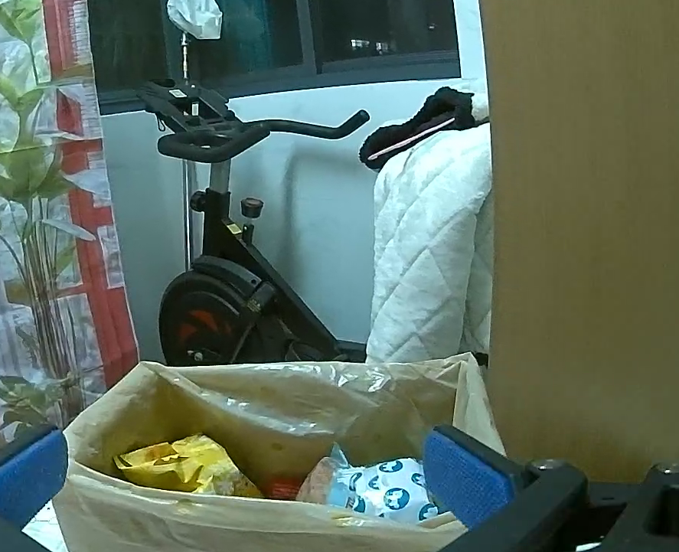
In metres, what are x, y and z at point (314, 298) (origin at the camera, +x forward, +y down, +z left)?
(1.636, 0.063, 0.072)

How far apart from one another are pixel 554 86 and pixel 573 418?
41.3 centimetres

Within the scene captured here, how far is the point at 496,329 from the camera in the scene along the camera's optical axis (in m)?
0.724

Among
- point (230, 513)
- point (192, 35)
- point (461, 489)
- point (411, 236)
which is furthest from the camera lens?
point (192, 35)

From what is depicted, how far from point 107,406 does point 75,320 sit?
82.7 centimetres

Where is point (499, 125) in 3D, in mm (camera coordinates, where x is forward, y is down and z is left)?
(644, -178, -194)

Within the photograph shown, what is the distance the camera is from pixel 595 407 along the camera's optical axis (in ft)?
2.197

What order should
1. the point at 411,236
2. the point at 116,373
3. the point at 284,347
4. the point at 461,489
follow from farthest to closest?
the point at 284,347 > the point at 116,373 > the point at 411,236 > the point at 461,489

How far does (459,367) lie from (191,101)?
3.762 feet

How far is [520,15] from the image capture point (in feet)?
1.922

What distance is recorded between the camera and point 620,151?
22.44 inches

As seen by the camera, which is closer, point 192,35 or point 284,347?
point 284,347

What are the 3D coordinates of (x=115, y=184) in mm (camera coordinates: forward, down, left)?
(1570, -275, 652)

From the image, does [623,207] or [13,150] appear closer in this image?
[623,207]

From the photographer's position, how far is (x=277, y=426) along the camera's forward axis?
18.99 inches

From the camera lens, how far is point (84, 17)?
1.061 meters

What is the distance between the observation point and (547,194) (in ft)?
2.084

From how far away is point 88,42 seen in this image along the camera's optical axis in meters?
1.080

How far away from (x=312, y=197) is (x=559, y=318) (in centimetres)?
99.6

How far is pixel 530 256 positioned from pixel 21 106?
969mm

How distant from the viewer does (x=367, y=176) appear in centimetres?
143.5

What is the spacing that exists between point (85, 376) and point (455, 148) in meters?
0.924

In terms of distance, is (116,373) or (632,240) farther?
(116,373)
